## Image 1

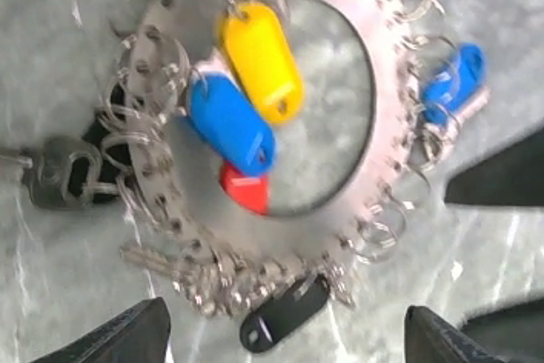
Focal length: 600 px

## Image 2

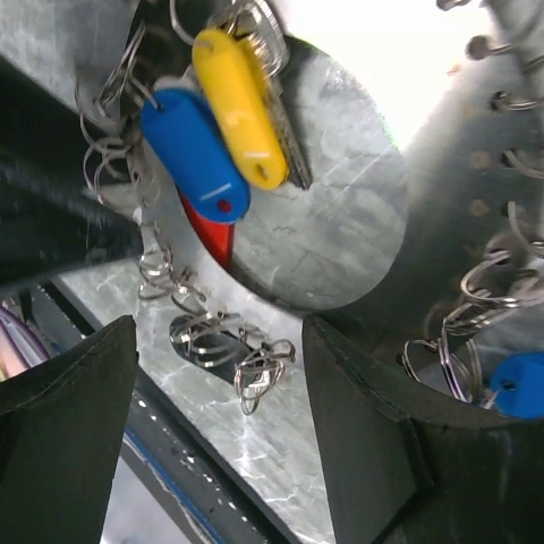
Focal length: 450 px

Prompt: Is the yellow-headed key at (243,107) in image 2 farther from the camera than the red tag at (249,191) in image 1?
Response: no

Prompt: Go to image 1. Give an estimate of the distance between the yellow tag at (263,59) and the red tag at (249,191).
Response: 2.0 inches

